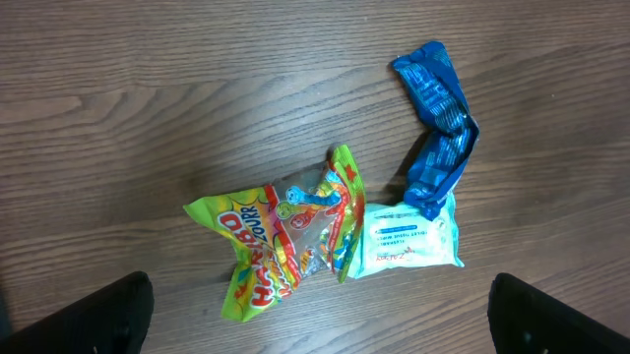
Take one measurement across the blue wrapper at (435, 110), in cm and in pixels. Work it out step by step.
True size ≈ 16.7 cm
Edges: (430, 43), (444, 203)
Size in the image = √((444 - 430)² + (203 - 43)²) = 161 px
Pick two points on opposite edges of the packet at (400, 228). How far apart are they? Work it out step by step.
True size ≈ 6.6 cm
Edges: (398, 204), (405, 266)
Size in the image = √((405 - 398)² + (266 - 204)²) = 62 px
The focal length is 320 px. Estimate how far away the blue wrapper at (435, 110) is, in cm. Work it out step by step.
Distance = focal length × true size / size in the image = 320 × 16.7 / 161 = 33.2 cm
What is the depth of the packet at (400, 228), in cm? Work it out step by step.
Distance = focal length × true size / size in the image = 320 × 6.6 / 62 = 34.1 cm
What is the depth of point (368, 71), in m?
0.334
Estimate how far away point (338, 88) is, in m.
0.330
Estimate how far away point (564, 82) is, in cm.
38.1
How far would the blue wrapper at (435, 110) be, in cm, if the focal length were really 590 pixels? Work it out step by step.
Distance = focal length × true size / size in the image = 590 × 16.7 / 161 = 61.2 cm
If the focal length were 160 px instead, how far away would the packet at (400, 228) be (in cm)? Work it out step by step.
Distance = focal length × true size / size in the image = 160 × 6.6 / 62 = 17.0 cm
